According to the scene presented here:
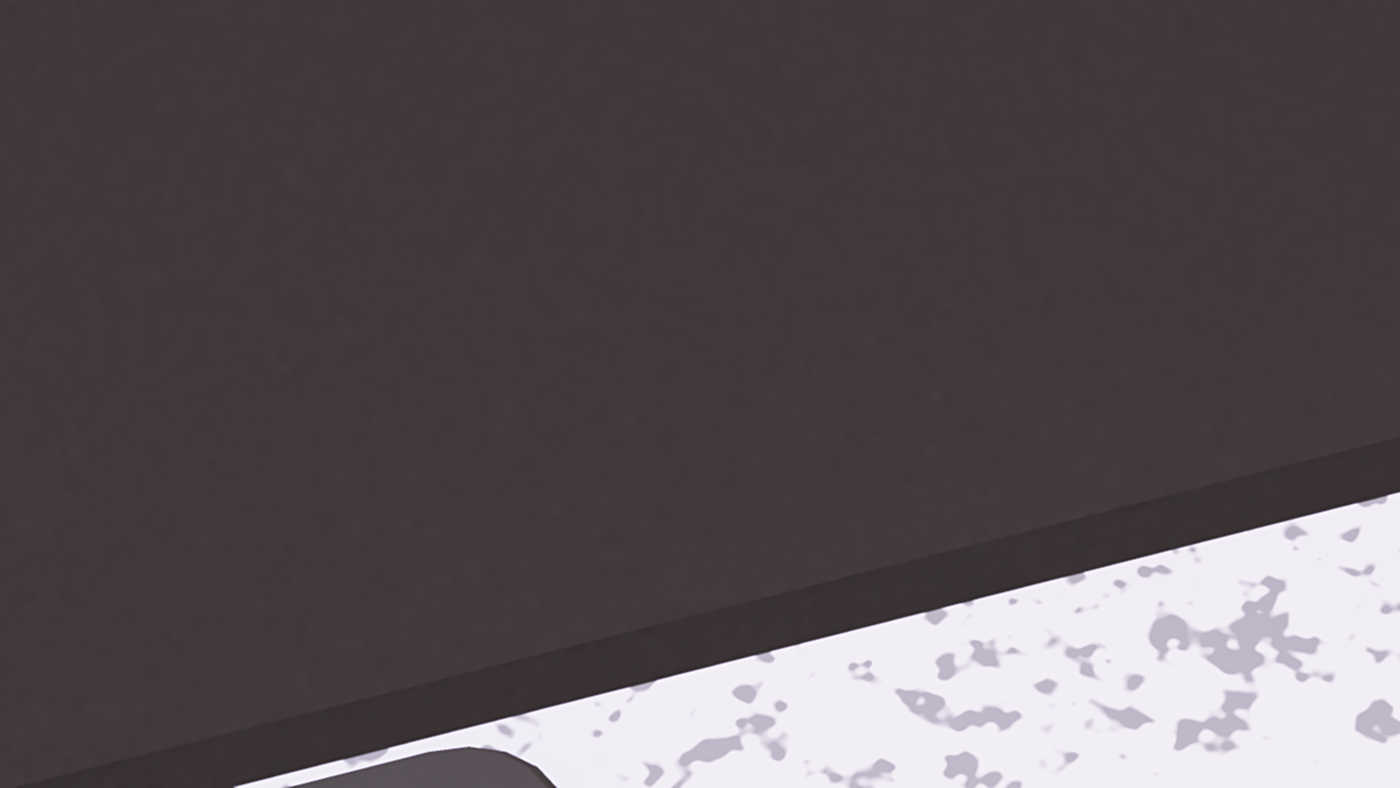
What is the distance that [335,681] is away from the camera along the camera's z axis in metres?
0.280

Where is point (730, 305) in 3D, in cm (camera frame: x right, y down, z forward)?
(0.4, -1.0, 25.1)

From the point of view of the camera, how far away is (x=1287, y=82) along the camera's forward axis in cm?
24.4

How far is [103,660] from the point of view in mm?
271

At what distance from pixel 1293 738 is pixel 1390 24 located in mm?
192

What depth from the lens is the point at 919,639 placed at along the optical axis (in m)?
0.433

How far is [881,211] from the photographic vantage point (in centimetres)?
24.6

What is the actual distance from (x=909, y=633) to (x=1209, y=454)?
0.532 feet

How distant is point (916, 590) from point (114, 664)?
10.3cm

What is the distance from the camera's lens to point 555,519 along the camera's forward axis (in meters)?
0.268

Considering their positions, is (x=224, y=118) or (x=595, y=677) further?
(x=595, y=677)

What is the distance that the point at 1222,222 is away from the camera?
0.836ft

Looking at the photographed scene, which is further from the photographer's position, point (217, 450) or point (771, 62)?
point (217, 450)

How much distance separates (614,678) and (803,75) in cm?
9.3

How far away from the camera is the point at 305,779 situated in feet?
1.429

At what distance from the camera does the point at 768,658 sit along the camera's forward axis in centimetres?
43.7

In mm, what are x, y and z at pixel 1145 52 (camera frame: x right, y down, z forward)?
(48, -37, 238)

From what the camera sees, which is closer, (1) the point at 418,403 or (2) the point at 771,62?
(2) the point at 771,62

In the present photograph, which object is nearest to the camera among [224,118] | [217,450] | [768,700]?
[224,118]

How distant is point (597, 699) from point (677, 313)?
0.657ft

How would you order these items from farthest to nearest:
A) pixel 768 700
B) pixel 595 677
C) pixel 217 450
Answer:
pixel 768 700
pixel 595 677
pixel 217 450

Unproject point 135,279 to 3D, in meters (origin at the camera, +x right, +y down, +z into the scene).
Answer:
(-0.061, -0.012, 0.235)

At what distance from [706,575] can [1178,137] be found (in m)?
0.081
